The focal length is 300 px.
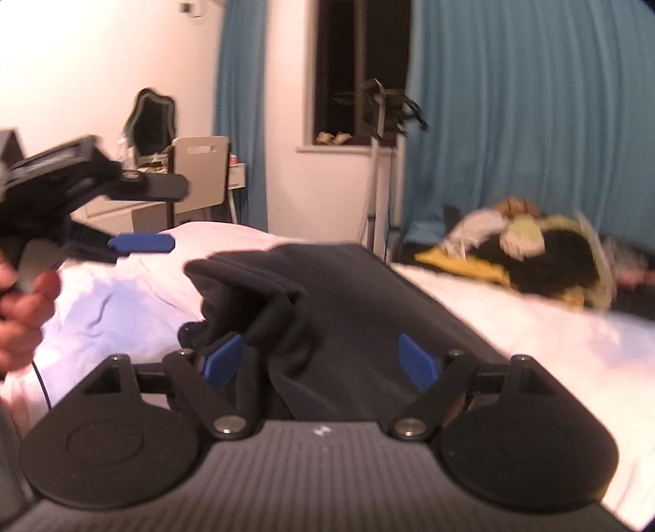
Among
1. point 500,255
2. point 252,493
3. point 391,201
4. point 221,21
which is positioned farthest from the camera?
point 221,21

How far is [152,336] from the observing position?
1.185ft

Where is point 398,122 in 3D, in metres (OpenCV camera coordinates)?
(0.303, -0.571, 1.097)

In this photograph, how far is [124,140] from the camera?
1.165 meters

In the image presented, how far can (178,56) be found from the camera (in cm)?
148.3

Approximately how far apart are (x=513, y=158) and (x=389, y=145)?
1.964 feet

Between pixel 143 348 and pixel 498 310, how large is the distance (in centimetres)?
51.4

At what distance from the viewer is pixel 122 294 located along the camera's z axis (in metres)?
0.458

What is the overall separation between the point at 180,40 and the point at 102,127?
0.795 metres

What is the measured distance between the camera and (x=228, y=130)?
6.037ft

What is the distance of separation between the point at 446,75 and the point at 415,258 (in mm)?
903

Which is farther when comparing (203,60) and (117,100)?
(203,60)

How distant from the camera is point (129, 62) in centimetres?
123.4

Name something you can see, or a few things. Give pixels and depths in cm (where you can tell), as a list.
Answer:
- white bed (512, 319): 38.7 cm
- dark grey garment (348, 295)
- blue curtain (532, 123): 103.0 cm

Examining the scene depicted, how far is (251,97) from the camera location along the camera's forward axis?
170.3 cm

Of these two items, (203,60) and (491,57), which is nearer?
(491,57)

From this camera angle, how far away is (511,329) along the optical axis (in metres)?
0.368

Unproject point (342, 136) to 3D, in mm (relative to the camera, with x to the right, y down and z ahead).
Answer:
(114, -749, 1669)
